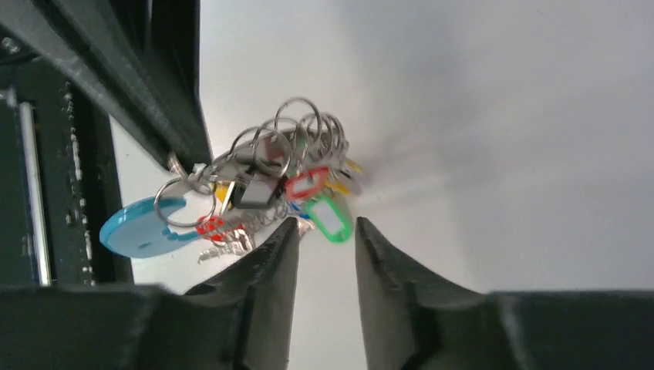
[INFO] the blue tag seen at <137, 237> L/R of the fingertips: left
[INFO] lateral gap from the gripper to the red-tagged key seen at <305, 185> (mm): left: 8
[INFO] range to the green tag seen at <332, 223> from gripper tips (mm): 130
[INFO] the red-tagged key seen at <305, 185> ahead of fingertips along the gripper's axis (mm): 9
